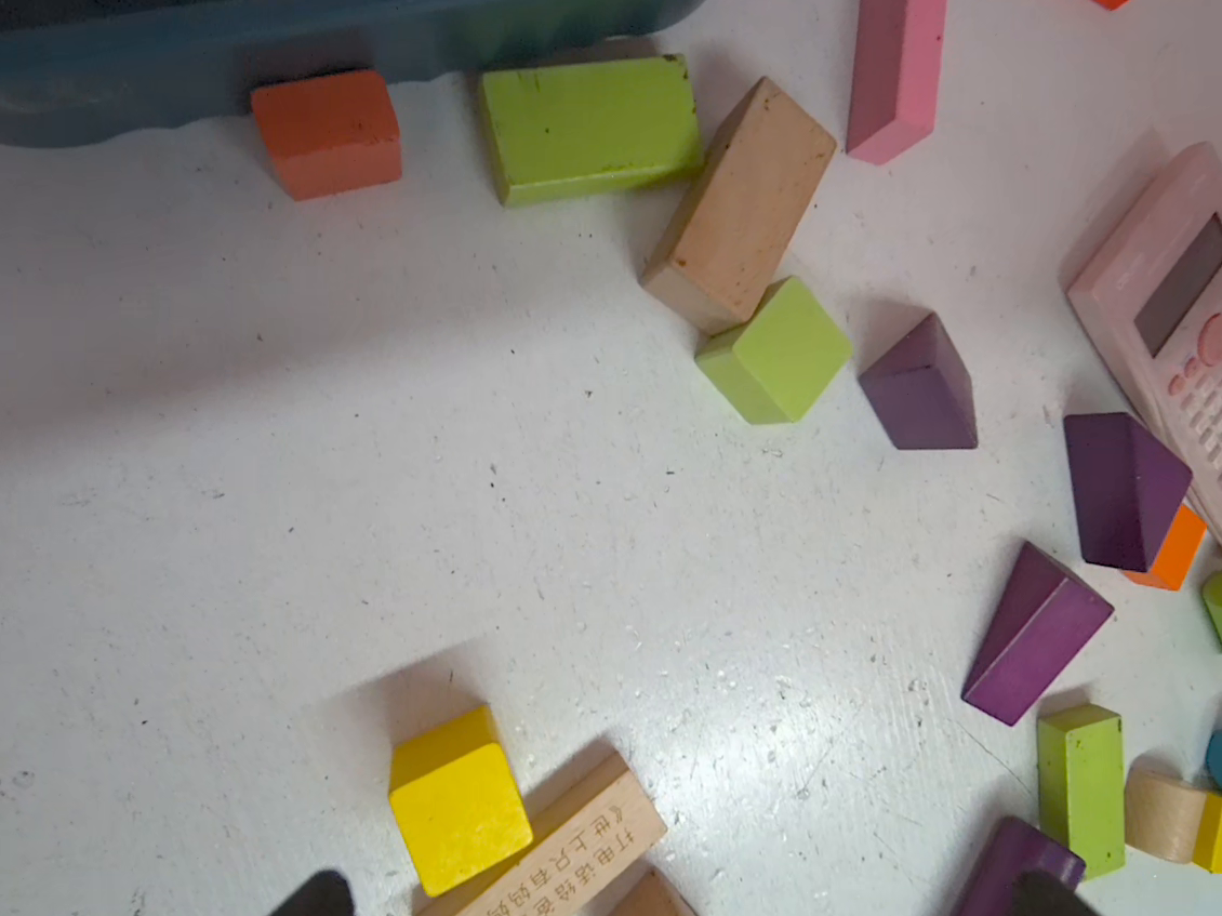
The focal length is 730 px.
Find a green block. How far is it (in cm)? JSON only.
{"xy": [592, 127], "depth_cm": 20.0}
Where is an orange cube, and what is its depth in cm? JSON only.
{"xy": [324, 122], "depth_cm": 16.6}
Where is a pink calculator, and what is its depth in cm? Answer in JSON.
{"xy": [1168, 293], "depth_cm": 27.8}
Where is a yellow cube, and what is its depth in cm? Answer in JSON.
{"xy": [454, 798], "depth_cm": 18.5}
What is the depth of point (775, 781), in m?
0.250
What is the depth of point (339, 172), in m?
0.179
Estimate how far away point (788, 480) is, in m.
0.245
